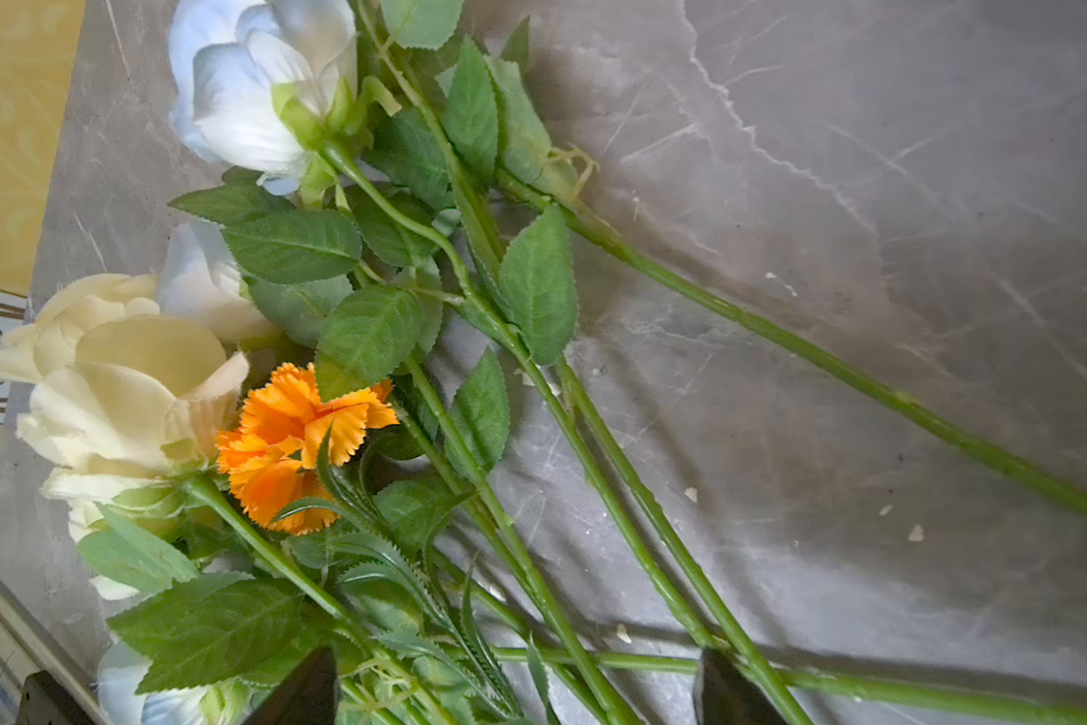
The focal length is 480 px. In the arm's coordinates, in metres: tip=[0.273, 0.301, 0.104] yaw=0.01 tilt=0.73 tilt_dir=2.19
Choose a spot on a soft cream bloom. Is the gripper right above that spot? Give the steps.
Soft cream bloom: pixel (259, 32)
Going straight down, the gripper lands at: (627, 574)
Gap right in the image ≈ -0.104 m
Gap up in the image ≈ 0.179 m
Image right, in the arm's axes = (cos(yaw), sin(yaw)) = (cos(0.01), sin(0.01)) = (1.000, 0.010)
Image up, in the arm's axes = (-sin(yaw), cos(yaw)) = (-0.010, 1.000)
Move = gap right * image right + gap up * image up = -0.104 * (1.000, 0.010) + 0.179 * (-0.010, 1.000) = (-0.106, 0.178) m
Target = tip + move = (0.273, 0.301) + (-0.106, 0.178) = (0.167, 0.479) m
Length of the move = sqrt((-0.106)^2 + 0.178^2) = 0.207 m
Lined up (within 0.02 m)? 0.207 >= 0.02, so no
